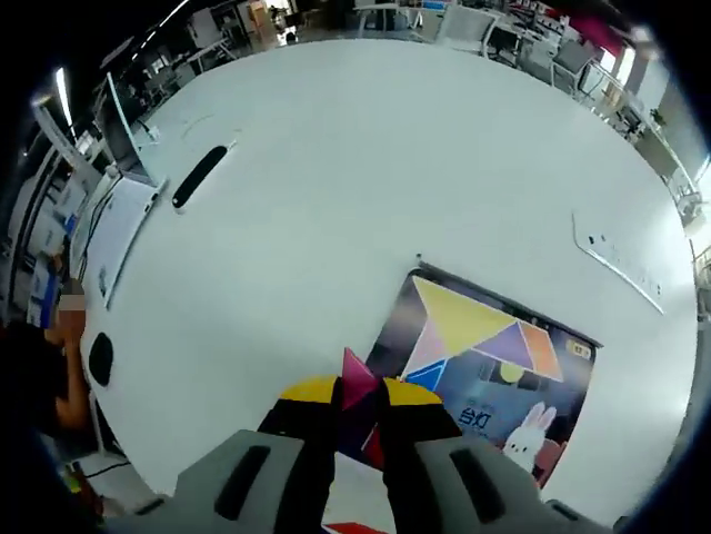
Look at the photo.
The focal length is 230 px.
distance from the pattern sheet near (x=489, y=378) to pixel (x=251, y=213) (millimetres) = 267
farther object (pixel (x=251, y=213) | the pattern sheet near (x=489, y=378)) = pixel (x=251, y=213)
estimated depth of pixel (x=217, y=130) (millimetres) = 326
front-most of pixel (x=412, y=175), pixel (x=323, y=315) = pixel (x=323, y=315)
depth of pixel (x=469, y=314) (millimetres) = 152
camera range to pixel (x=321, y=190) (millimetres) = 229
